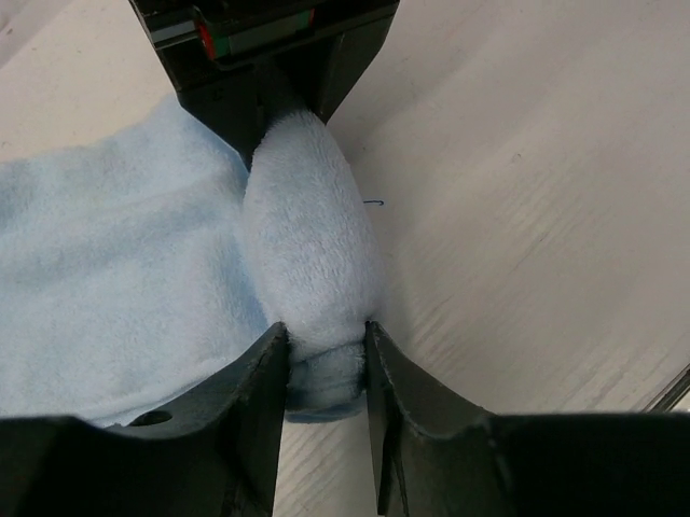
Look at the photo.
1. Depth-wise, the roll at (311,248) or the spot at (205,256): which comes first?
the roll at (311,248)
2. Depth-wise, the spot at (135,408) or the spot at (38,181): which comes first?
the spot at (135,408)
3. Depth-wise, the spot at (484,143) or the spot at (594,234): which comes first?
the spot at (594,234)
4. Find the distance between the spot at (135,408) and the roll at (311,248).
approx. 112 millimeters
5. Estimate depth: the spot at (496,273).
approx. 169 millimeters
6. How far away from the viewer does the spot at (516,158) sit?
approx. 183 millimeters
